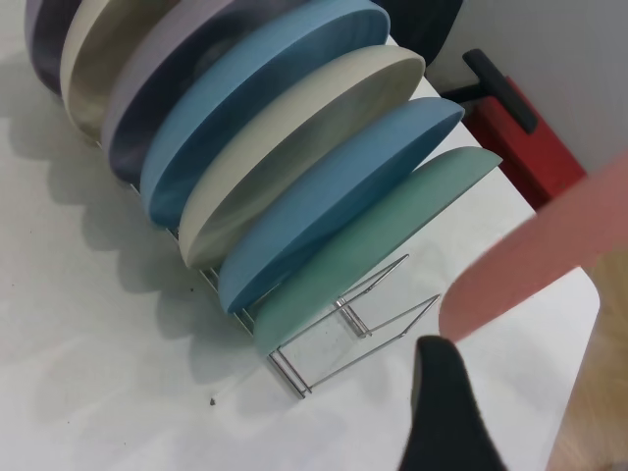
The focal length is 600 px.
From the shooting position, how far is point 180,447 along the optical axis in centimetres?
35.4

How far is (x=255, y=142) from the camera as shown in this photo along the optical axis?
0.946 ft

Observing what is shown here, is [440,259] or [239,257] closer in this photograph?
[239,257]

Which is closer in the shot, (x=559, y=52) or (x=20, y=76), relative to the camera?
(x=20, y=76)

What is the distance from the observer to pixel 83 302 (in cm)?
35.6

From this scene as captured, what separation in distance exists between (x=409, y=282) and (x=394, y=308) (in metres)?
0.036

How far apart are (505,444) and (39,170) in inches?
16.56

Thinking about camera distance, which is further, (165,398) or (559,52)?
(559,52)

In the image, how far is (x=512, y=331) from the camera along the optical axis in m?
0.590

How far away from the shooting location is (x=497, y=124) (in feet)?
5.896

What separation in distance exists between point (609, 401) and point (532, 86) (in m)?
1.162

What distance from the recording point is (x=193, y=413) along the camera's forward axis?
367mm

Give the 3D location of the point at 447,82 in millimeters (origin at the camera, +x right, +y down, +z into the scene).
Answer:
(391, -489, 1857)

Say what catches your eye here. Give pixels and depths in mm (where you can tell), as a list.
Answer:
- plate (530, 255)
- rack (363, 325): 471 mm
- black handle (504, 92): 1459 mm

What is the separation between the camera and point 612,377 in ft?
7.127

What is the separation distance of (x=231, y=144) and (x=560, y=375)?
1.496 feet

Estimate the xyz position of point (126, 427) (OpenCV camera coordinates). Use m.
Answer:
(-0.109, 0.105, 0.341)

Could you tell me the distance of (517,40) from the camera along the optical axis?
1670 millimetres
